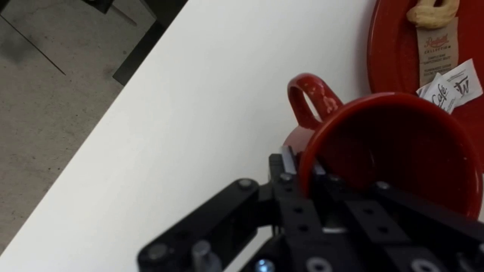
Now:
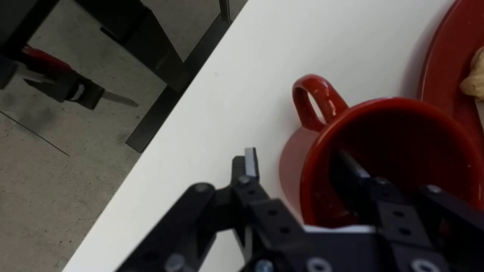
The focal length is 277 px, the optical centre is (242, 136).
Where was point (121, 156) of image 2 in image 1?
[107, 91]
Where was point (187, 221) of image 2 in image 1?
on the gripper
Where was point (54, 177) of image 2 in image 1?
[40, 107]
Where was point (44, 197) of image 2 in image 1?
[31, 126]
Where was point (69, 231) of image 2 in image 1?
[57, 159]
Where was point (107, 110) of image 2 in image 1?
[93, 43]
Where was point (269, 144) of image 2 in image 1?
[254, 50]
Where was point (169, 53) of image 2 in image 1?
out of view
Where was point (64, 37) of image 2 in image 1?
out of view
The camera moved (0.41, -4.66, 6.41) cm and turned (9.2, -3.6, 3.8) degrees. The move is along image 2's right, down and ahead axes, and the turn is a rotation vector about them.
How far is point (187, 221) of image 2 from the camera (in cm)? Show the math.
Match in image 1: it moves with the camera, so can't triangulate
Depth ~ 9.6 cm
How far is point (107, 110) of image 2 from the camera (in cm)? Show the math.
Match in image 1: (93, 43)
Lens distortion: small
Corrected for the turn = (93, 43) rotated by (-9.2, 3.6, -3.8) degrees = (116, 101)
Disparity in x = 116 - 107 = 9 px, too small to triangulate
Depth ~ 110.4 cm
